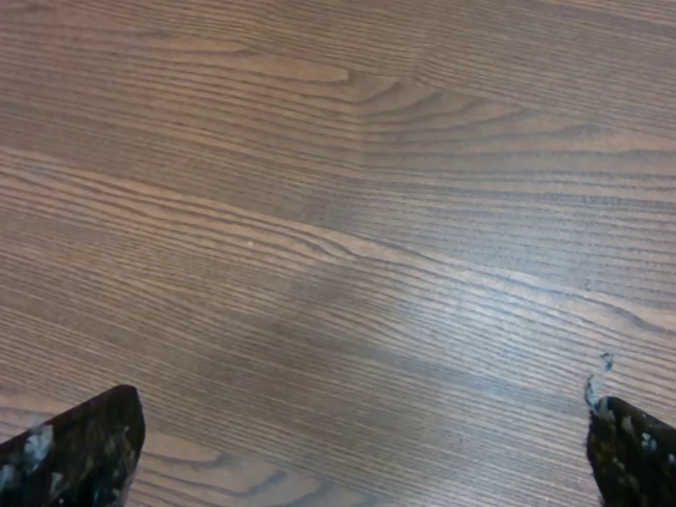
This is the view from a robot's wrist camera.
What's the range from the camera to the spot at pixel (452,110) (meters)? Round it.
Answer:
0.33
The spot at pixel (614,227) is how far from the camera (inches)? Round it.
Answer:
12
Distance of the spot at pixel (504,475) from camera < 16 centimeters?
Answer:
no
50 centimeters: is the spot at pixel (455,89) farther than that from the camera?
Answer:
no
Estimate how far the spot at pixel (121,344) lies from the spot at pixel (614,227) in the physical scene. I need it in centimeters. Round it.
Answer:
35
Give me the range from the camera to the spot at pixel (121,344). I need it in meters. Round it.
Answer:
0.33
